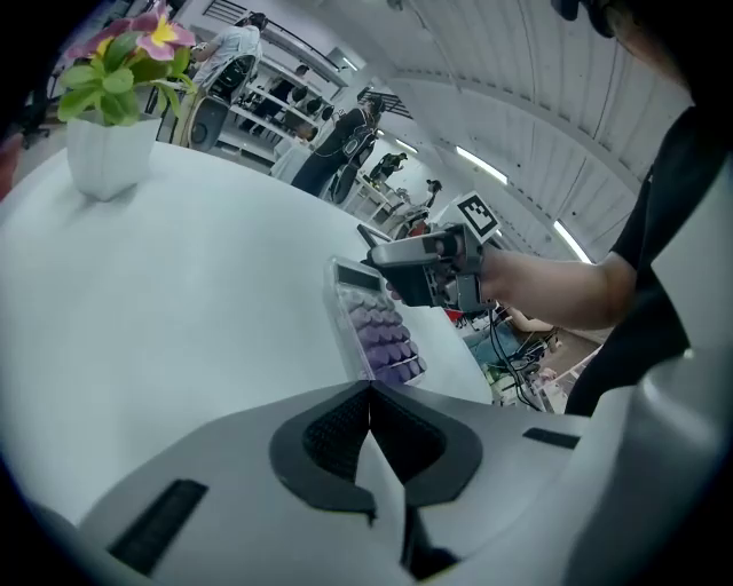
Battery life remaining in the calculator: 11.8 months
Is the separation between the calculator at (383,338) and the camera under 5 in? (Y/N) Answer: N.
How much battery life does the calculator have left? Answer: 11.8 months
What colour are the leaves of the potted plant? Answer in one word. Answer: Green
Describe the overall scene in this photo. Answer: A wide fisheye view looks across a white table with a potted flowering plant and a calculator on it, with gripper jaws at the bottom edge. A person on the right reaches in with a handheld device that has a black-and-white square marker on it. Behind the table, several people are in a large room with a pale curved ceiling and bright strip lights.
